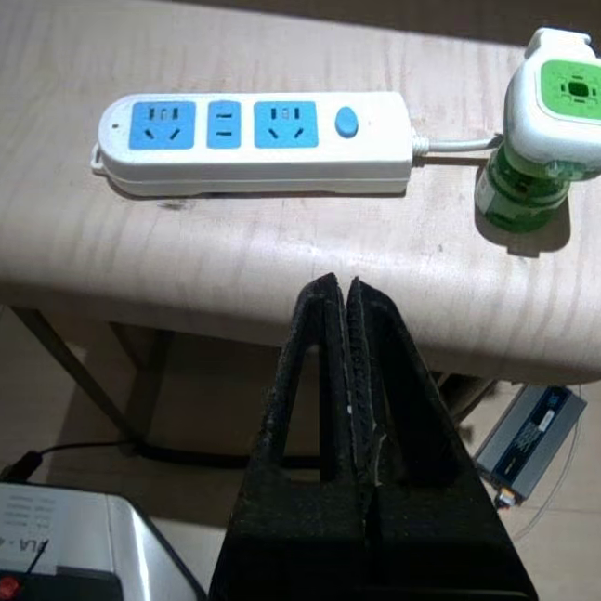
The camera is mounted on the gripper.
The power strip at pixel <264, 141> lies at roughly 326 millimeters from the camera.
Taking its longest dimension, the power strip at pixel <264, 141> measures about 173 millimeters.
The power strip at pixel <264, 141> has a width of 57 millimeters.
